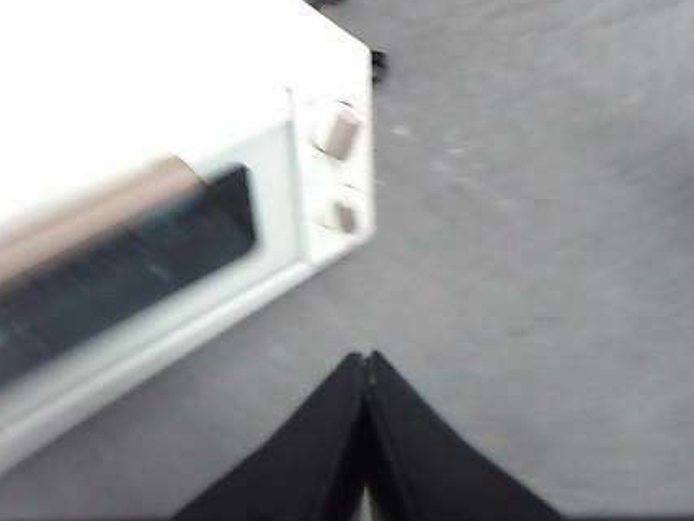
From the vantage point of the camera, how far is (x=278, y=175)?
0.50 m

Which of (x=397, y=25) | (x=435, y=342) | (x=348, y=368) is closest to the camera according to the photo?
(x=348, y=368)

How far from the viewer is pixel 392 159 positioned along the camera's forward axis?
2.303 feet

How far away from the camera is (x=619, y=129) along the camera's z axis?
2.408 feet

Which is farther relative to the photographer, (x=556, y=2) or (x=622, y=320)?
(x=556, y=2)

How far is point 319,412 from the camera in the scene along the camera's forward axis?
10.7 centimetres

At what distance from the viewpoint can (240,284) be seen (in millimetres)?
554

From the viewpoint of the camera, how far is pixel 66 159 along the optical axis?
40.7 centimetres

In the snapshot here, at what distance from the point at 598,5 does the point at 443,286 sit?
49.9 cm

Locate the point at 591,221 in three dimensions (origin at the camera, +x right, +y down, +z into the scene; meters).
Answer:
(0.217, -0.035, 0.651)

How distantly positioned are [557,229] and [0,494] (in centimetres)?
46.8

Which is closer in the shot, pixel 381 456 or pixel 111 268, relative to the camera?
pixel 381 456

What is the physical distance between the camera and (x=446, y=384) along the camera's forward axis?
0.54 metres

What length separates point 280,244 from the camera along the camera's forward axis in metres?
0.56

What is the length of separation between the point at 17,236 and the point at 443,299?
12.71 inches

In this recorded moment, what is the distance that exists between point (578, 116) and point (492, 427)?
0.37 m

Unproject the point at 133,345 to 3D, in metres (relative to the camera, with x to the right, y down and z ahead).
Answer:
(-0.147, 0.058, 0.519)

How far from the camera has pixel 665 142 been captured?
0.72m

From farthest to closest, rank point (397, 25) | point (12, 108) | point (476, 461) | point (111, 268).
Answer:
point (397, 25) > point (111, 268) > point (12, 108) > point (476, 461)

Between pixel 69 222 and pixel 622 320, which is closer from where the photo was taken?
pixel 69 222

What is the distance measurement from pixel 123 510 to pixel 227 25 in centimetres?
32.3

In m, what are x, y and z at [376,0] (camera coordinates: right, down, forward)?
(0.036, -0.317, 0.891)

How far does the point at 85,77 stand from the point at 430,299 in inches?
11.86
